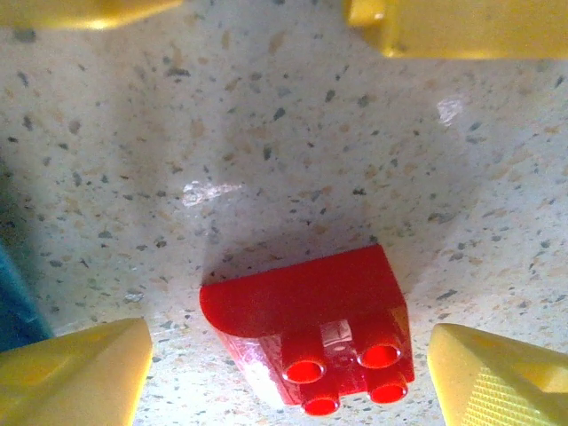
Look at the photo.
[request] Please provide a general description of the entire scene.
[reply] A glossy red toy brick with a curved side and hollow studs rests on a pale, speckled surface. Yellow plastic parts, including what appear to be gripper fingers, are visible along the top and bottom edges of the view. Part of a blue object is visible at the left edge.
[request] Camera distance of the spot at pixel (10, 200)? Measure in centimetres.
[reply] 7.3 cm
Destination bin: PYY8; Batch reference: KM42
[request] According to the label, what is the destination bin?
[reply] PYY8
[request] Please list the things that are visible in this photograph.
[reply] Red toy brick, yellow plastic parts, blue object, speckled surface
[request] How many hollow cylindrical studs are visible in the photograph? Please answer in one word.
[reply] Four
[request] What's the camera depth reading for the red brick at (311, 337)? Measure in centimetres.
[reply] 7.6 cm
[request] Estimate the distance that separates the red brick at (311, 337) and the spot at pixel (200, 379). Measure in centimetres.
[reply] 5.8 cm
